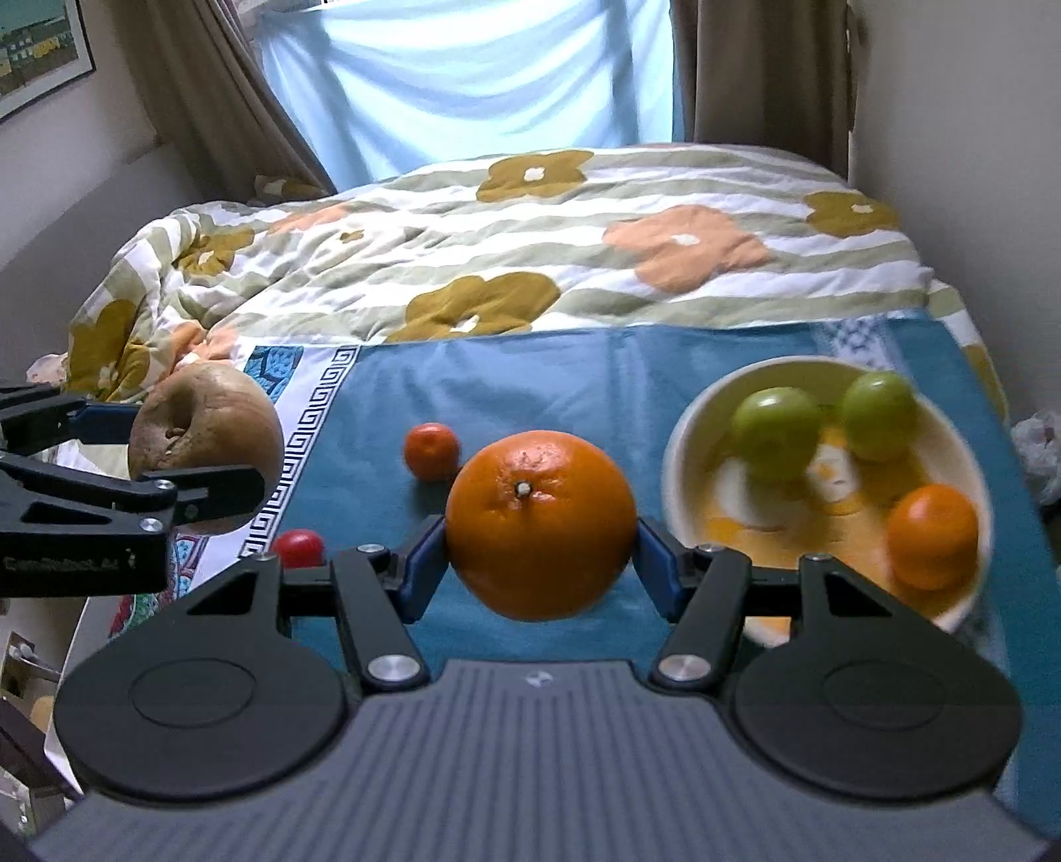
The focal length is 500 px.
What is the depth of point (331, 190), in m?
1.52
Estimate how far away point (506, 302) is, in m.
0.76
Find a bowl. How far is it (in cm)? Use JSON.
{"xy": [948, 462], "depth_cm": 22.5}
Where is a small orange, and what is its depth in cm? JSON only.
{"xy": [539, 513], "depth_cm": 11.6}
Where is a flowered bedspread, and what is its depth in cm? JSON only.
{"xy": [687, 235], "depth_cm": 81.6}
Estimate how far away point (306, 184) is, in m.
1.46
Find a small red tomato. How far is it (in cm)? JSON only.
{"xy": [300, 549], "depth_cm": 26.5}
